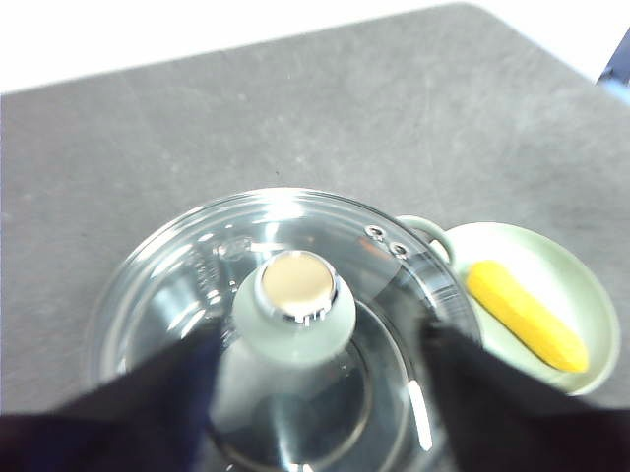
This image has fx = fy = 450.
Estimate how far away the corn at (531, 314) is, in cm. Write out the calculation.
Real size ≈ 3.7 cm
Edges: (514, 333), (541, 304)
Size in pixels = √((541 − 514)² + (333 − 304)²) = 40 px
Depth = focal length × real size / size in pixels = 450 × 3.7 / 40 = 41.6 cm
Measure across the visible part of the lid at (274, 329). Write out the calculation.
Real size ≈ 24.1 cm
Edges: (93, 328), (477, 332)
Size in pixels = √((477 − 93)² + (332 − 328)²) = 384 px
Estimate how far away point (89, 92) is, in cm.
62.3
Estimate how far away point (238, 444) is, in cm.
28.4
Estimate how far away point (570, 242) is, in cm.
53.4
